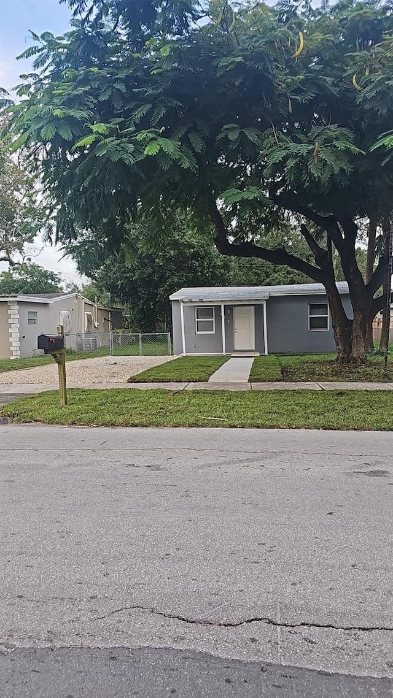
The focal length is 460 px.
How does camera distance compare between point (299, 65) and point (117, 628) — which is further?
point (299, 65)

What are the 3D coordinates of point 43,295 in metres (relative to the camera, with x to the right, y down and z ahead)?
(-8.42, -2.95, 25.30)

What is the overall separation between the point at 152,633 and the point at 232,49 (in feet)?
28.4

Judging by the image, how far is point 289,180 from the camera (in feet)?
24.8

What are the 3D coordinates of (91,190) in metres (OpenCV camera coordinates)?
(-2.00, -3.04, 8.81)

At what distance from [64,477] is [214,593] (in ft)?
8.50

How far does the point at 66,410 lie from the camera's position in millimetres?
8398

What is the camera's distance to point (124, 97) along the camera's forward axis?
8.11 metres

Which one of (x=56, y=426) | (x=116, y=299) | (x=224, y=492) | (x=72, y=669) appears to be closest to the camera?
(x=72, y=669)

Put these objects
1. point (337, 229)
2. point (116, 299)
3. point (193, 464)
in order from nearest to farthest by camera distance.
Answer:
1. point (193, 464)
2. point (337, 229)
3. point (116, 299)

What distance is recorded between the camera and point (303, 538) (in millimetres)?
3342

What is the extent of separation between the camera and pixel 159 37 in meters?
8.38

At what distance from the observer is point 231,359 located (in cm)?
1783

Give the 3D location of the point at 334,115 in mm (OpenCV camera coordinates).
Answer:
(2708, -4589, 9039)

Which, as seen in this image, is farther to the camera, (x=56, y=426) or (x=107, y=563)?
(x=56, y=426)

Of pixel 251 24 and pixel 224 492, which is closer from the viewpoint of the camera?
pixel 224 492

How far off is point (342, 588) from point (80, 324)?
27.0m

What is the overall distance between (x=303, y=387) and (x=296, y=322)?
32.9 feet

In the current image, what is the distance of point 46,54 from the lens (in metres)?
8.23

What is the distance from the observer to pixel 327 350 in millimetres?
19953

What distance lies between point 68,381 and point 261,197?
302 inches

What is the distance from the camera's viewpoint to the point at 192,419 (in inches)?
298

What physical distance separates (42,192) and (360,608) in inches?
382
